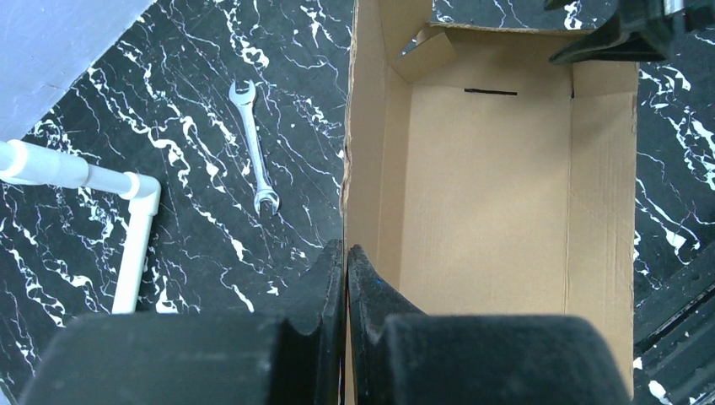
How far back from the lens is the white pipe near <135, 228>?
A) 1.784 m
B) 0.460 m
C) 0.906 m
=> B)
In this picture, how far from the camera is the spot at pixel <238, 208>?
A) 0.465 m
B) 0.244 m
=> A)
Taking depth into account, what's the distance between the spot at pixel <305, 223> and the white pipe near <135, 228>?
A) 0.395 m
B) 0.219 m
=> B)
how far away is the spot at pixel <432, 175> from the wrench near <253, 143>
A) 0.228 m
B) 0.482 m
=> A)
